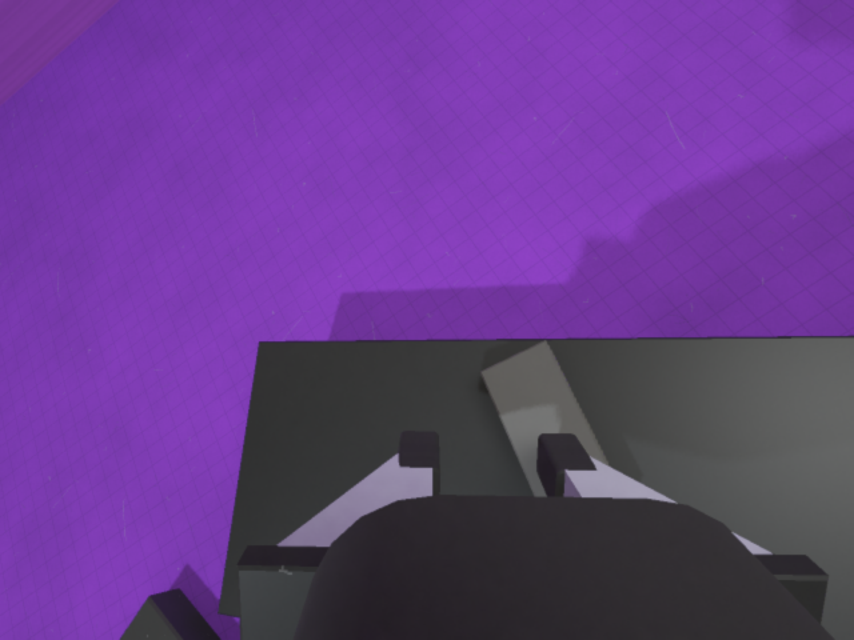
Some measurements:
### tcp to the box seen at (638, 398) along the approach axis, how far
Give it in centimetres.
2.3 centimeters

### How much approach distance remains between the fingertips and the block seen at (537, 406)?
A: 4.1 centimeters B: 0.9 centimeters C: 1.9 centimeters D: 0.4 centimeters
C

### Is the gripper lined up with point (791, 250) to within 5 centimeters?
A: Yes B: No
B

